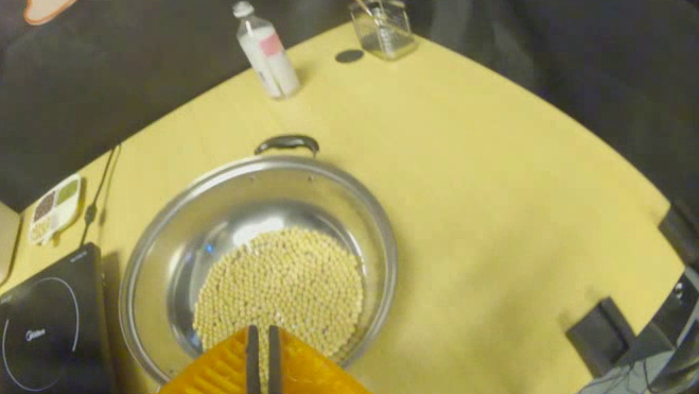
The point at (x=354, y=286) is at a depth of 0.31 m.
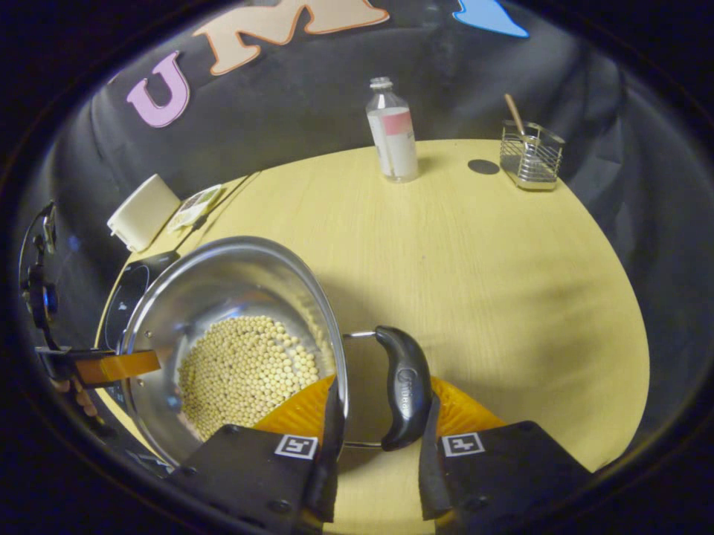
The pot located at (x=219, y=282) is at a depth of 0.23 m.
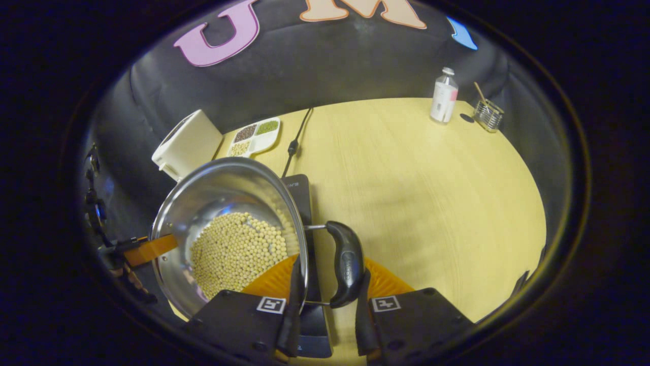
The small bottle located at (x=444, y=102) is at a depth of 0.27 m.
